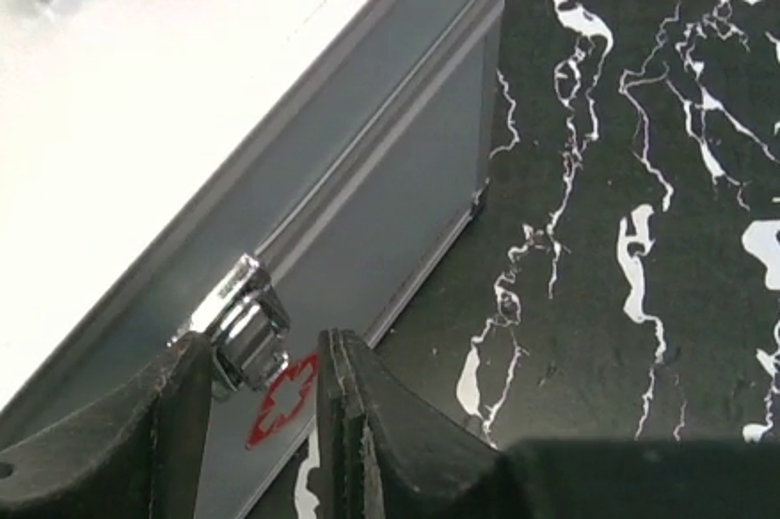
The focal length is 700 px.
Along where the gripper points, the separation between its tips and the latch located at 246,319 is 1.0 centimeters.
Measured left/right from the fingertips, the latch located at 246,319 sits 0.4 centimeters left.
